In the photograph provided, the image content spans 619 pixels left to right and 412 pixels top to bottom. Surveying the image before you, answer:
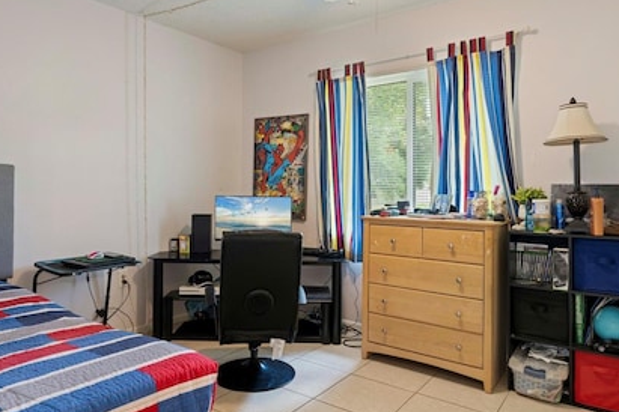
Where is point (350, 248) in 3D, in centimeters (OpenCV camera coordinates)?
(33, 35, 368)

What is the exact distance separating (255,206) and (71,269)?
149 cm

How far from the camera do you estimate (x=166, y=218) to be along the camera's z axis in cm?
374

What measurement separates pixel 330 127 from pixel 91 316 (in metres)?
2.39

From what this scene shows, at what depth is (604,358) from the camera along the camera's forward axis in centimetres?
244

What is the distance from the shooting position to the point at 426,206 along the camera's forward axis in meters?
3.43

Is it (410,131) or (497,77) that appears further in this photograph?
(410,131)

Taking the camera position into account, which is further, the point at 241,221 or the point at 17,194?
the point at 241,221

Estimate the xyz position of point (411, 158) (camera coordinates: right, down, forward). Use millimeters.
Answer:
(804, -380, 3494)

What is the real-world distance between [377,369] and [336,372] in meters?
0.28

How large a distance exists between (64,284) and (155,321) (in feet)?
2.38

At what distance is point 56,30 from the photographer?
2.92 meters

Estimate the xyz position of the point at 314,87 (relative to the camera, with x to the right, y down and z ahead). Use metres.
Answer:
(0.04, -1.06, 3.90)

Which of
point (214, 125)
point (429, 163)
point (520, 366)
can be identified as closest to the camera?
point (520, 366)

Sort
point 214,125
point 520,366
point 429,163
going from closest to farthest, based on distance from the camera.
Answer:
point 520,366 < point 429,163 < point 214,125

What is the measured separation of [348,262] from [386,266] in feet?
2.26

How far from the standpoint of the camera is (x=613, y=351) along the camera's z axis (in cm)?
242

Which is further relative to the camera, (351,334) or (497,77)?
(351,334)

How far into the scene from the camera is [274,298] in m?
2.56

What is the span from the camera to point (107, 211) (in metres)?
3.28

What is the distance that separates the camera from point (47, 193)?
115 inches

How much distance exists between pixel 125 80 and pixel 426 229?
99.3 inches

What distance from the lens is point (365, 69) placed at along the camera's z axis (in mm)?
3583
